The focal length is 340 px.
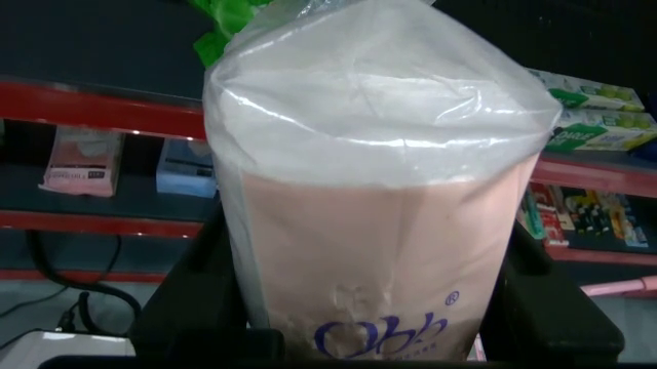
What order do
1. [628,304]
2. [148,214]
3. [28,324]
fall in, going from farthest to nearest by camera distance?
[628,304]
[28,324]
[148,214]

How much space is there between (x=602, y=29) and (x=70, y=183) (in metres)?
1.047

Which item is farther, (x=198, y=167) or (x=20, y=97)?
(x=198, y=167)

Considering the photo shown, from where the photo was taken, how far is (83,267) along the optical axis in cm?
96.3

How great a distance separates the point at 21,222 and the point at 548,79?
3.069 ft

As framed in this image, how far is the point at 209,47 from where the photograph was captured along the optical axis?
0.357m

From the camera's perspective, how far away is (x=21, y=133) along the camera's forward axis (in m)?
0.682

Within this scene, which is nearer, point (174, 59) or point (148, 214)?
point (174, 59)

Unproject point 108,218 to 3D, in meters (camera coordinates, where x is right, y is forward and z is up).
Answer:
(-0.438, 0.674, -0.068)

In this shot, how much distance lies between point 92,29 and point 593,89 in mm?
643

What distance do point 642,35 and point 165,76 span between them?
83.1cm

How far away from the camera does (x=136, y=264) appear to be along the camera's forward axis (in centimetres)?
100.4

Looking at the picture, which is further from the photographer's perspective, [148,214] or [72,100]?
[148,214]

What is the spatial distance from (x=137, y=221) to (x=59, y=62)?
16.94 inches

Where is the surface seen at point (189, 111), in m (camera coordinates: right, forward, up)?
(-0.145, 0.356, 0.078)

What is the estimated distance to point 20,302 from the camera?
3.120 feet

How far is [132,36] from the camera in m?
0.363

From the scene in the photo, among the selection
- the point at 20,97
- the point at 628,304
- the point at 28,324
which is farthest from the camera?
the point at 628,304

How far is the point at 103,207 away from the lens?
2.221 feet

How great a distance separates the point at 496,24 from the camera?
549 millimetres

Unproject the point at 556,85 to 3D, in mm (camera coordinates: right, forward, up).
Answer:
(307, 445, 133)

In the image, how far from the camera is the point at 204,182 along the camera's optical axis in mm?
715

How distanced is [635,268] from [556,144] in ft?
2.919
